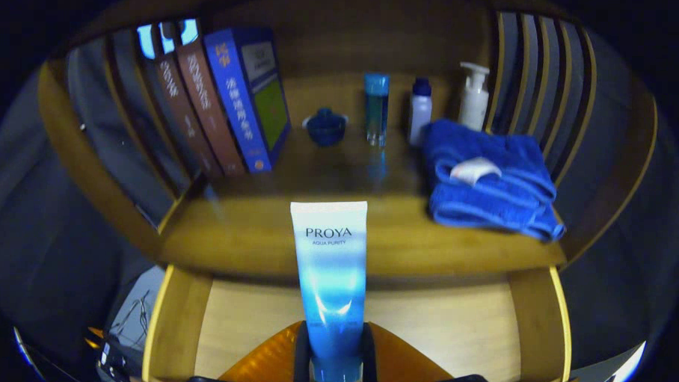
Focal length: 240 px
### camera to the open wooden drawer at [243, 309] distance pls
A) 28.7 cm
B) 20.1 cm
A

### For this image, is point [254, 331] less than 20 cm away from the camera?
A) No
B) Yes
A

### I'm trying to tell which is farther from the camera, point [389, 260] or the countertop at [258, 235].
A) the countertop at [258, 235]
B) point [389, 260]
A

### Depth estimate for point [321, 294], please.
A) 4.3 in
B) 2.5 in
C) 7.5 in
A

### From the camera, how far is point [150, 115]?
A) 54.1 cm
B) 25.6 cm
B

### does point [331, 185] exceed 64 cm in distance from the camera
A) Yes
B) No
B

